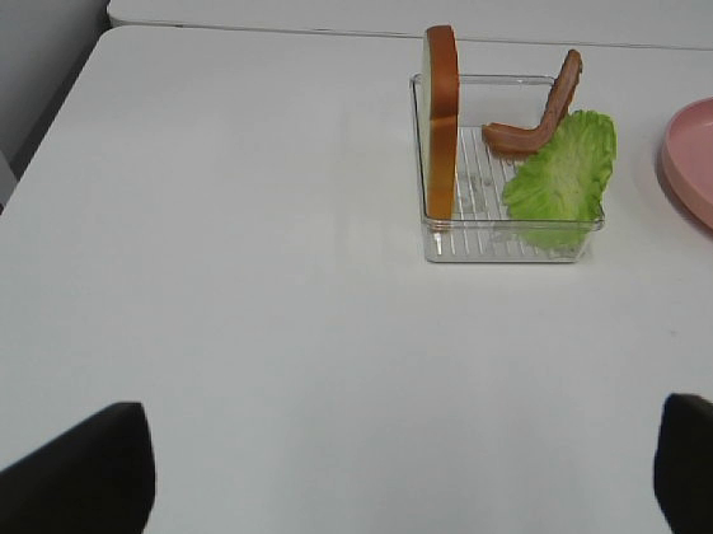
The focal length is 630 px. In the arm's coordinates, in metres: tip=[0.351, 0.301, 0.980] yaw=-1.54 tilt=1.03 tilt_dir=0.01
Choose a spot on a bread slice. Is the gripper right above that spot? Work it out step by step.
Bread slice: pixel (439, 76)
Where the gripper would land: below the image
Gap right in the image ≈ 0.032 m
Gap up in the image ≈ 0.319 m
Image right, in the arm's axes = (cos(yaw), sin(yaw)) = (cos(-1.54), sin(-1.54)) = (0.031, -1.000)
Image up, in the arm's axes = (-sin(yaw), cos(yaw)) = (1.000, 0.031)
Move = gap right × image right + gap up × image up = 0.032 × (0.031, -1.000) + 0.319 × (1.000, 0.031) = (0.320, -0.022) m
New position = tip + move = (0.351, 0.301) + (0.320, -0.022) = (0.671, 0.279) m
Distance to move = √(0.320² + (-0.022)²) = 0.321 m
Lined up (within 0.02 m)? 0.321 ≥ 0.02, so no
